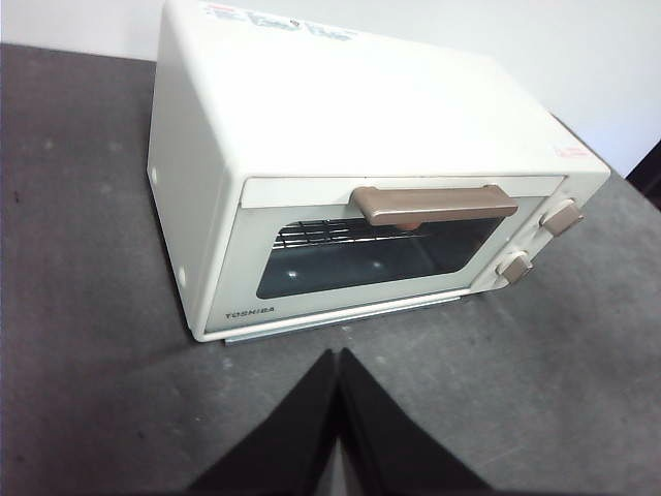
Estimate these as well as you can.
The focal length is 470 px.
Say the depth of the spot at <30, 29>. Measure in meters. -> About 0.592 meters.
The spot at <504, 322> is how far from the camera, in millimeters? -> Looks like 557 millimeters.
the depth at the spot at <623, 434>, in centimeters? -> About 50.1 centimeters.
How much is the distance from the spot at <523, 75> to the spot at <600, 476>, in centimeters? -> approx 78.1 centimeters
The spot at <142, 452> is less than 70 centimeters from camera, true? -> Yes
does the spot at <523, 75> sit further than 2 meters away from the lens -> No
